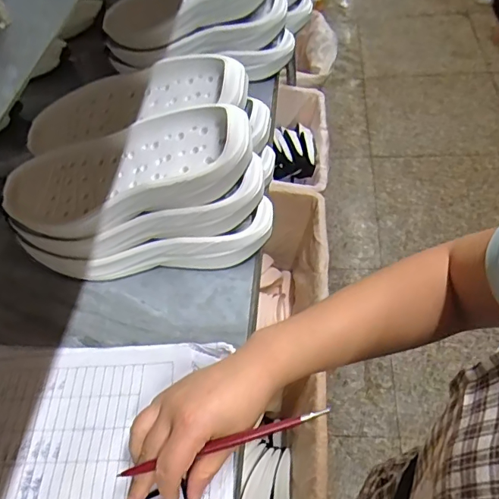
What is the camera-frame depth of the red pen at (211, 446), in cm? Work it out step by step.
Opposite edges: (118, 475), (329, 412)
Physical span parallel to the image plane: about 16.7 cm
Apparent span = sqrt((329 - 118)^2 + (475 - 412)^2) = 220 px
Focal length: about 470 px
Distance = focal length * physical span / apparent span = 470 * 16.7 / 220 = 35.7 cm
